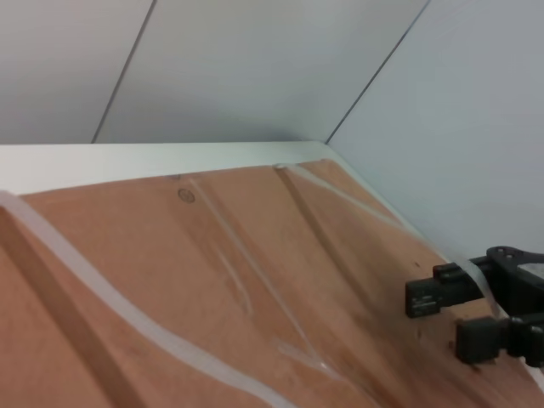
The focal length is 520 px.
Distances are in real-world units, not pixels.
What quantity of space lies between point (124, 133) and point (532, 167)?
1.797ft

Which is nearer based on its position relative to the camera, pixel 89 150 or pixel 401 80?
pixel 89 150

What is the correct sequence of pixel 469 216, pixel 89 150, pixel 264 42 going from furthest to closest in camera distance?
pixel 469 216 > pixel 264 42 > pixel 89 150

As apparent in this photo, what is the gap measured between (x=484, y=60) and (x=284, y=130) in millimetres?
305

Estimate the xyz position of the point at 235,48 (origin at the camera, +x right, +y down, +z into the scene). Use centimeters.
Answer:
(-3.8, -20.0, 65.6)

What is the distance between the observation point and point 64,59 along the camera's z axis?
54.4 cm

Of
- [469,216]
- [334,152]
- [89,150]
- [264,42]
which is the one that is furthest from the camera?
[334,152]

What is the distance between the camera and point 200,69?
651 millimetres

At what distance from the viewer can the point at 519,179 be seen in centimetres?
72.6

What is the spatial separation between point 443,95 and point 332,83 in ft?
0.542

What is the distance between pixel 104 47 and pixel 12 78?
9.7 centimetres

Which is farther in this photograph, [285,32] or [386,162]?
[386,162]

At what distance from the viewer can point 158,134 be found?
0.696 meters

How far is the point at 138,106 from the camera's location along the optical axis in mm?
644

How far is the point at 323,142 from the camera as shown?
35.86 inches

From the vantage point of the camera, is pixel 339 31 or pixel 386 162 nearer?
pixel 339 31

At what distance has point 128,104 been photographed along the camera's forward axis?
0.634 meters

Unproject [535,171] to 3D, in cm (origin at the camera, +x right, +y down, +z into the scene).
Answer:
(36.6, -4.8, 71.1)

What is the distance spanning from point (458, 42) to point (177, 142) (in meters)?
0.429

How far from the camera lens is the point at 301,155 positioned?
0.811 metres

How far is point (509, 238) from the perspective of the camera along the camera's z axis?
74.5 cm

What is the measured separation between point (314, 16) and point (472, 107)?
26.6cm

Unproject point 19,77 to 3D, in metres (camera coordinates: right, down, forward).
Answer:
(-0.251, -0.131, 0.532)
